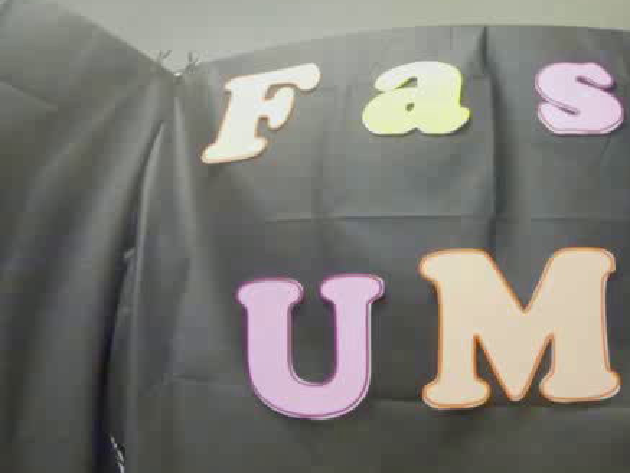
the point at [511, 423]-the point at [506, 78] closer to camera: The point at [511, 423]
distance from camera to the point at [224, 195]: 40 inches
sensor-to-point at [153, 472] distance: 32 inches
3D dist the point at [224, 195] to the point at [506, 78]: 26 inches
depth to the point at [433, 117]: 36 inches
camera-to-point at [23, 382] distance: 32 inches
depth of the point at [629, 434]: 23 inches
